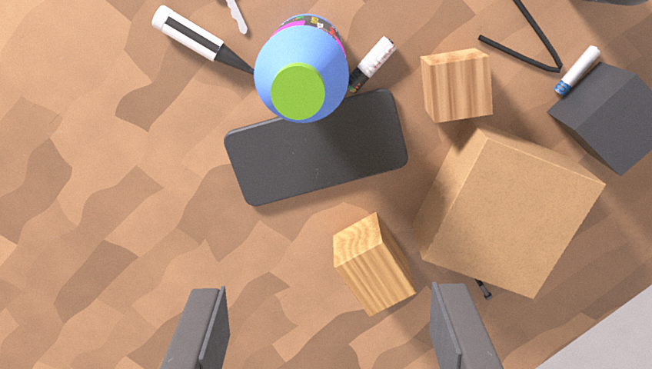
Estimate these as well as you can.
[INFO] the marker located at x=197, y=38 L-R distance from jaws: left by 100 millimeters
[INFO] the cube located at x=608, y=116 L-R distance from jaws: right by 216 millimeters
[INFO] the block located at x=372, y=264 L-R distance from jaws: right by 40 millimeters
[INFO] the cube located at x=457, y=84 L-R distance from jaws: right by 101 millimeters
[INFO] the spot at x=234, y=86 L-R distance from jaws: left by 77 millimeters
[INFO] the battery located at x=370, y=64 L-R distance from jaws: right by 38 millimeters
